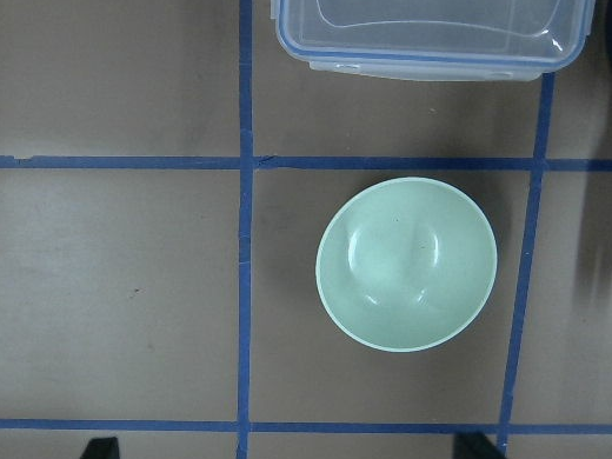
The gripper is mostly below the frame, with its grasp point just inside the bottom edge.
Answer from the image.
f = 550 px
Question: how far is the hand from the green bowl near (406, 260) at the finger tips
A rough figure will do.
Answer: roughly 33 cm

